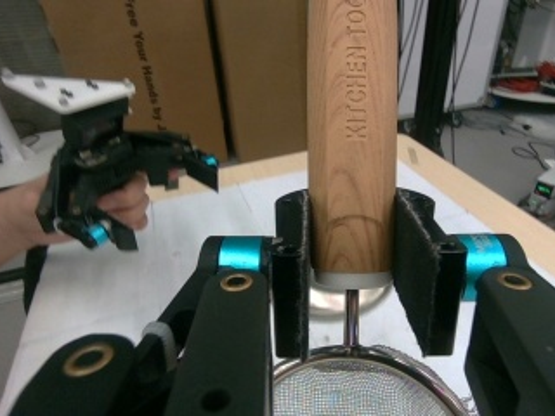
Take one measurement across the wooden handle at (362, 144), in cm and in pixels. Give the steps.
Physical span ≈ 2.2 cm
Edges: (309, 144), (394, 144)
Apparent span = 394 - 309 = 85 px
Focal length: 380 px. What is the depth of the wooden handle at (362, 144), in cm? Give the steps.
Depth = focal length · physical span / apparent span = 380 · 2.2 / 85 = 9.8 cm
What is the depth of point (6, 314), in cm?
125.8
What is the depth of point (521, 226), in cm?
46.5
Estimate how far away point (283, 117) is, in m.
1.928
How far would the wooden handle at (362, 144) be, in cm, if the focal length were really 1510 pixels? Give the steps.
Depth = focal length · physical span / apparent span = 1510 · 2.2 / 85 = 39.1 cm
